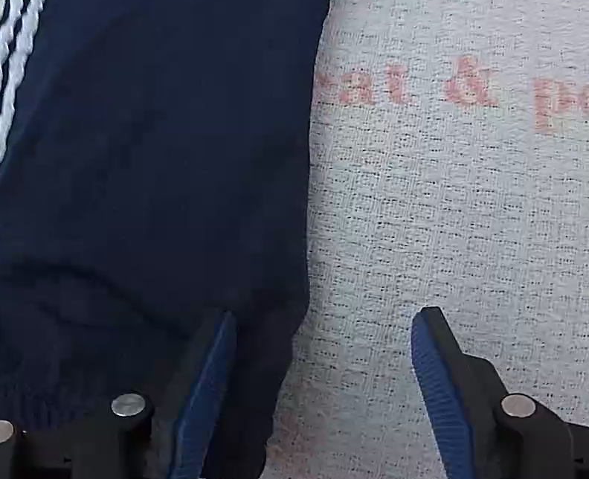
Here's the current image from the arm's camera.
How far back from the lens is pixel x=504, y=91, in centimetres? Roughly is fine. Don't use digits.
Thirteen centimetres.
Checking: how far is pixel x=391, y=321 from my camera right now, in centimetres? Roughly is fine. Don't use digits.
Thirteen centimetres.
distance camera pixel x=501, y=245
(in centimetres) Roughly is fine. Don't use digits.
Thirteen centimetres.
